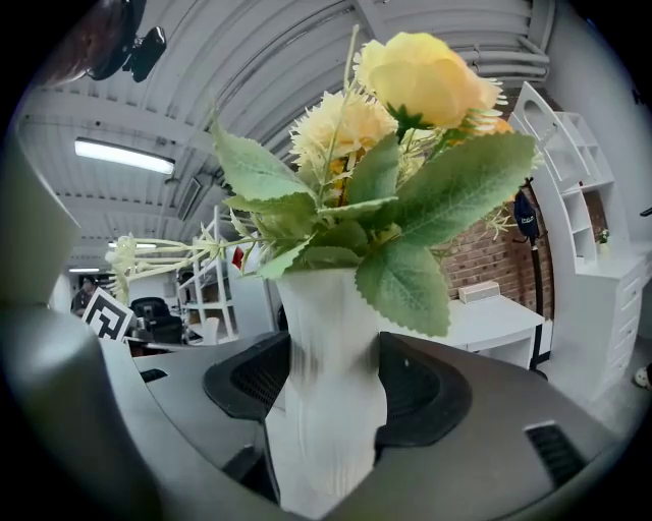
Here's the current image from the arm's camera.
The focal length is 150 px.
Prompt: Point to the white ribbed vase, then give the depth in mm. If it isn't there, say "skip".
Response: column 326, row 387, 76 millimetres

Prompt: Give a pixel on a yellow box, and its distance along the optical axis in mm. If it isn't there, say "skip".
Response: skip

